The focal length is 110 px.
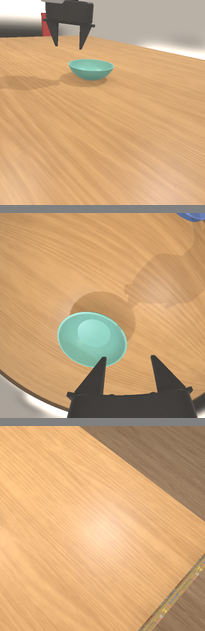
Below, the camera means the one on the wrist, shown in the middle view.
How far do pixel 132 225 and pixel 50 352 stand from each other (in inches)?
12.65

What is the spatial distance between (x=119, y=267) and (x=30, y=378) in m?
0.534

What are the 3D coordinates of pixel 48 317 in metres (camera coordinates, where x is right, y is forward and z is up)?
(-0.113, 0.215, -0.003)

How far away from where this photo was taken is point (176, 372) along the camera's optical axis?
0.839ft

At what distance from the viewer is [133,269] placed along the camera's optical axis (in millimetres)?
158

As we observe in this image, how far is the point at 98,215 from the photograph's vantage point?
12.6 cm

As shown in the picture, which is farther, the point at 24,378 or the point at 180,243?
the point at 24,378

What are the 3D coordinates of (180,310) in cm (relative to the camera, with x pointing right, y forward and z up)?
(14.7, 17.4, 1.1)

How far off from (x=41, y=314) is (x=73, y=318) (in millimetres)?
87

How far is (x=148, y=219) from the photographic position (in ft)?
0.384

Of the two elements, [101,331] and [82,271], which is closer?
[82,271]

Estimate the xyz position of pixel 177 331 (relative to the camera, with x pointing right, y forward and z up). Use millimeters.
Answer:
(156, 195, -33)

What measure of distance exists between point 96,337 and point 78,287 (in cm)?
10.0

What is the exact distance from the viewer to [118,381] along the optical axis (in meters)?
0.289

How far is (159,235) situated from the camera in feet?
0.414

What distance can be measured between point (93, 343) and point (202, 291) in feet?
0.808

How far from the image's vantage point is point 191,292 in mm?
156

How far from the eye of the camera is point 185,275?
0.478 ft

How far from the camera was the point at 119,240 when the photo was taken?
0.462ft

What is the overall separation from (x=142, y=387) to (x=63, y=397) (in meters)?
0.365
